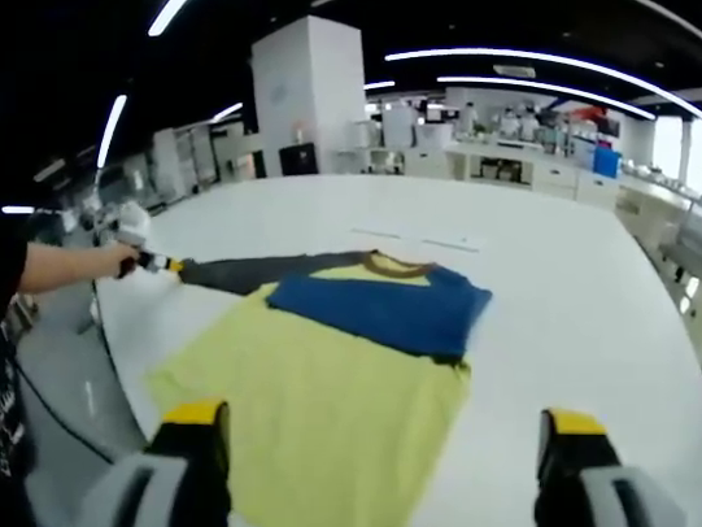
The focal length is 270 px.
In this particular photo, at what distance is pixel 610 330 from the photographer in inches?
9.50

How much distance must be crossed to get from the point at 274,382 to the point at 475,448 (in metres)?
0.21

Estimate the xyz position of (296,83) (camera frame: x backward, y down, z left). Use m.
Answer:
(-2.727, -2.160, 0.710)

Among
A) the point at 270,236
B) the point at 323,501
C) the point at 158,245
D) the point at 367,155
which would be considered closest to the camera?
the point at 323,501

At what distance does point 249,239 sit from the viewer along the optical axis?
0.69m

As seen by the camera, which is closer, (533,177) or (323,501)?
(323,501)

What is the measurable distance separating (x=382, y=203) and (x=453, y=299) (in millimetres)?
506

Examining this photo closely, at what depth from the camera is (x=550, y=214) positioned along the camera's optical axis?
0.63 m

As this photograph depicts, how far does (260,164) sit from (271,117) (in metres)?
0.70

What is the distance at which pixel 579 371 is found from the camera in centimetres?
20.6

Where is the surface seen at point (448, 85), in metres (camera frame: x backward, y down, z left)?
(-4.664, -3.875, -1.943)

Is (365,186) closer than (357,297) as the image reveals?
No

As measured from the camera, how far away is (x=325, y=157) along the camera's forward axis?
2.98 m

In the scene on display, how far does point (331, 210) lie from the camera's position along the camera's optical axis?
2.614ft

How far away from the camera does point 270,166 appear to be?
3.40 m

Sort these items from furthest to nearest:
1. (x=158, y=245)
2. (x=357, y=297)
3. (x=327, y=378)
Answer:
(x=158, y=245) > (x=357, y=297) > (x=327, y=378)

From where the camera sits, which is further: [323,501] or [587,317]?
[587,317]

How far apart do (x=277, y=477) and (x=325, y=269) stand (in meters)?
0.36

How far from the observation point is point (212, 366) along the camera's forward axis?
0.30m

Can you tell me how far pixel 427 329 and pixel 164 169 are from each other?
18.912 feet

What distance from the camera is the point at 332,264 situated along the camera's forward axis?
502mm

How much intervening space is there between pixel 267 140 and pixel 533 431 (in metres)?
3.79

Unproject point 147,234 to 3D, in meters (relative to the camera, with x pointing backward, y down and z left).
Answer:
(-1.037, -0.154, 0.981)
